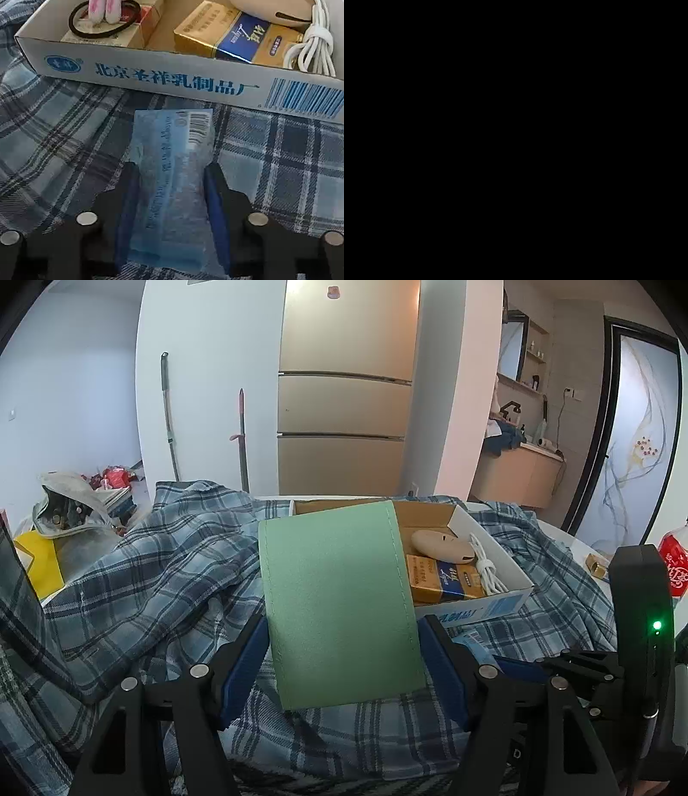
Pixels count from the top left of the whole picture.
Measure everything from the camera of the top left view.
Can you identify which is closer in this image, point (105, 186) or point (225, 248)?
point (225, 248)

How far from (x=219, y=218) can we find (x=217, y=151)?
6.4 cm

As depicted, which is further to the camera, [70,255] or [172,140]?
[172,140]

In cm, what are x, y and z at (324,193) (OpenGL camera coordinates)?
(8.7, -3.3, -12.8)

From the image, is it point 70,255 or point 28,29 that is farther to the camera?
point 28,29

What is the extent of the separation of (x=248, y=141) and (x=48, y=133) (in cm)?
12.8

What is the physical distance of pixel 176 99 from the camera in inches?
6.52

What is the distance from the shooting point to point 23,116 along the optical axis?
0.170 metres

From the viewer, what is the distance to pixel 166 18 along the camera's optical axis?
0.688 feet

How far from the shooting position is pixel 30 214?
13.0 centimetres

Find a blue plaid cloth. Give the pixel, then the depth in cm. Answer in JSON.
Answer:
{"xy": [338, 180], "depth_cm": 13.0}

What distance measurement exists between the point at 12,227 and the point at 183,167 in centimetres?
9.9

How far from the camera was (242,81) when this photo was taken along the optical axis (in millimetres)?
135

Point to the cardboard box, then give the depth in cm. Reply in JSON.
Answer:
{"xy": [161, 75], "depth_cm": 14.7}

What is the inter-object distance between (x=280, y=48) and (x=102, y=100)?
0.129 m

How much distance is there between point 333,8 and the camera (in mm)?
171

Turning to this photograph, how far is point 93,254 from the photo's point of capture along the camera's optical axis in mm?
70

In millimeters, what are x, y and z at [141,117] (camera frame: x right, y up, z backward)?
(-15, 11, -130)

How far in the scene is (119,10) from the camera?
16.9 centimetres
